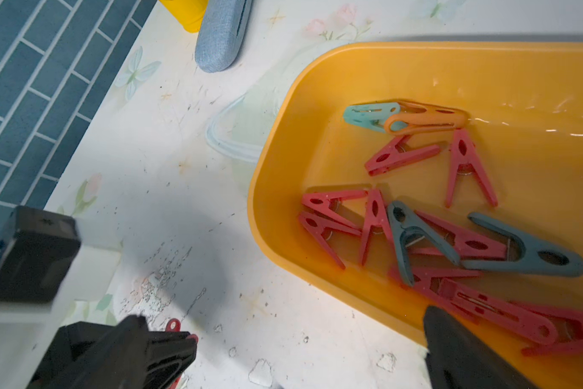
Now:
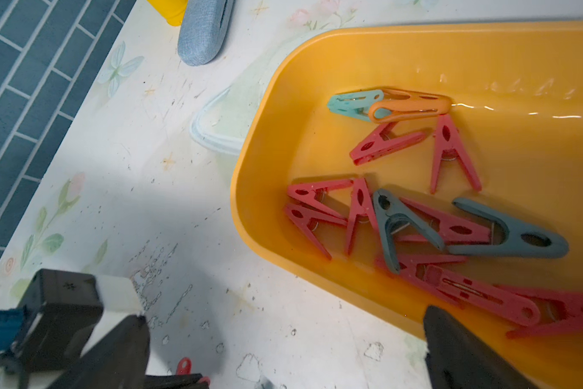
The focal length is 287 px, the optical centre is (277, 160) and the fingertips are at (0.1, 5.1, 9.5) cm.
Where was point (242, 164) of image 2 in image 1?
[260, 171]
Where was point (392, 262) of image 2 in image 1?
[406, 274]
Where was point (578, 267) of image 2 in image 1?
out of view
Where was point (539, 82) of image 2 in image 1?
[557, 100]
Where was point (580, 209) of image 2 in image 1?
out of view
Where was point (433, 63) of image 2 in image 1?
[449, 78]
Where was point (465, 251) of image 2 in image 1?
[480, 266]
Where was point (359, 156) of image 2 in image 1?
[374, 168]
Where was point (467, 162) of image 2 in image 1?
[483, 177]
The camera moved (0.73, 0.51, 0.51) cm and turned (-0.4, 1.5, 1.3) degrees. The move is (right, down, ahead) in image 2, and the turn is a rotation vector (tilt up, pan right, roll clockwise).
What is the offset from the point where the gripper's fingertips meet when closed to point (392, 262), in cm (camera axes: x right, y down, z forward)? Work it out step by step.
Same point in image 1: (406, 274)
Lens distortion: small
Corrected for the turn = (406, 274) rotated by (0.4, -1.5, -1.3) degrees = (399, 268)
Disparity in x = 399 - 392 = 7 px, too small to triangulate
Depth by eye ≈ 19.3 cm
Right of the camera ≈ 7.8 cm
Down from the camera ≈ 6.4 cm
From the fingertips = (right, down, depth) - fingertips = (7.8, 6.4, 19.3) - (0.1, 5.1, 9.5) = (7.7, 1.3, 9.8) cm
Between the fingers? no
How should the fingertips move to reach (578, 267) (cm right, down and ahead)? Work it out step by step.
Same point in image 1: out of view, so can't triangulate
Depth by eye ≈ 16.4 cm
Right of the camera ≈ 17.3 cm
Down from the camera ≈ 5.7 cm
From the fingertips = (right, down, depth) - fingertips = (17.3, 5.7, 16.4) - (0.1, 5.1, 9.5) = (17.2, 0.6, 6.9) cm
Between the fingers? no
